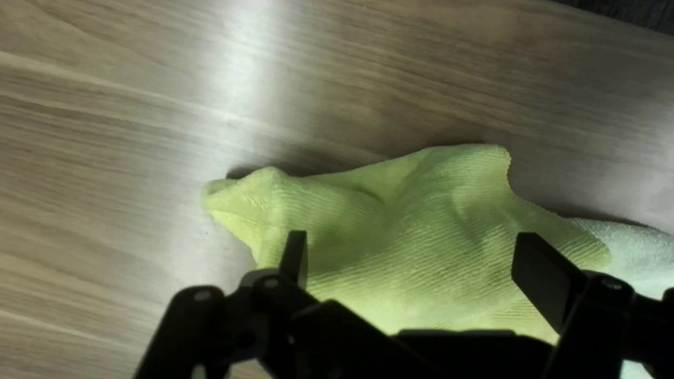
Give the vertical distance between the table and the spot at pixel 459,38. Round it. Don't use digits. zero centimetres
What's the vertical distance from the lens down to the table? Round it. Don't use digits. twenty-three centimetres
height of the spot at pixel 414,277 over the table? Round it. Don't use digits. eight centimetres
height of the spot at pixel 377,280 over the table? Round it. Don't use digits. eight centimetres
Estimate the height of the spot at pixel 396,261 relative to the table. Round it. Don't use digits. eight centimetres
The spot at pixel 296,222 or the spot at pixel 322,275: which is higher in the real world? the spot at pixel 322,275
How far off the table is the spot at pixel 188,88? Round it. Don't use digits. zero centimetres
